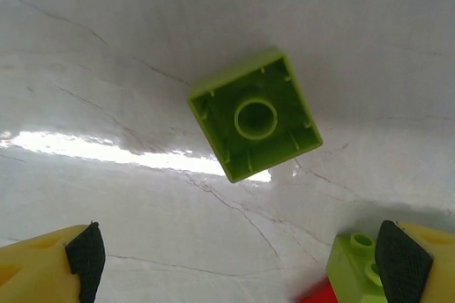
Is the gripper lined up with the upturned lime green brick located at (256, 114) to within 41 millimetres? Yes.
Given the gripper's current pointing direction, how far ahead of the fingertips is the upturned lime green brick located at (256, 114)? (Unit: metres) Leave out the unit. 0.031
